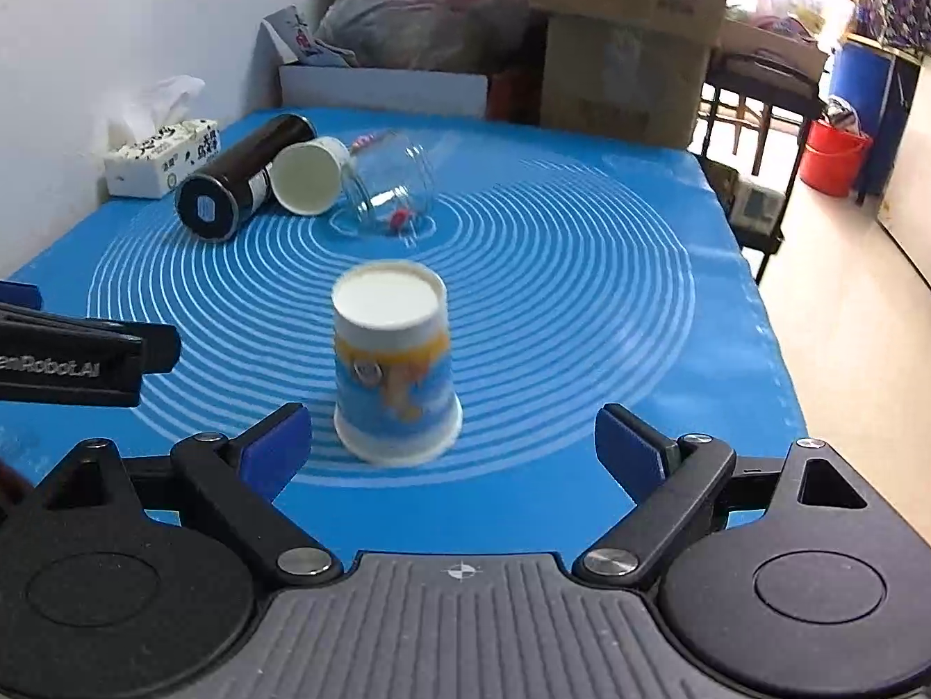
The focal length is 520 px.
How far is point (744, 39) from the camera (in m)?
0.66
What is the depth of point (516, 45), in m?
0.81
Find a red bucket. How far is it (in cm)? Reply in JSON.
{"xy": [836, 157], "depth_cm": 178.9}
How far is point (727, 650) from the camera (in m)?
0.04
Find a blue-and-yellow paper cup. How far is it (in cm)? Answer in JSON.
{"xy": [395, 370], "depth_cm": 22.5}
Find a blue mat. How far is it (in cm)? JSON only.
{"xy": [568, 289], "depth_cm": 39.0}
